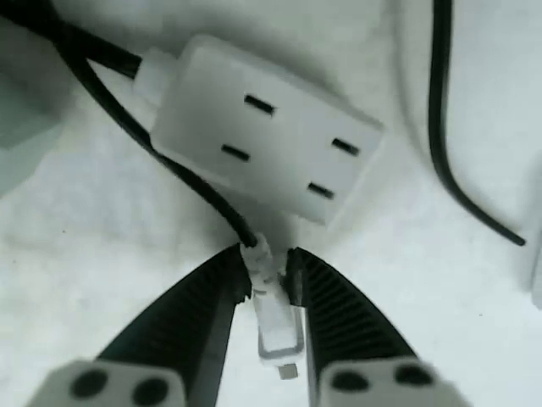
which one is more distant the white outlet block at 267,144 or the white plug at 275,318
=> The white plug
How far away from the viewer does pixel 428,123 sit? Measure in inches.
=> 4.9 in
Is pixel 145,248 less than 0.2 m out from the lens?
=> Yes
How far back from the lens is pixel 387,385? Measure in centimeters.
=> 7.4 cm
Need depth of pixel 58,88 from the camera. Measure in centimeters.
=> 9.6 cm
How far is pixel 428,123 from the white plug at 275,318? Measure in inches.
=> 3.2 in
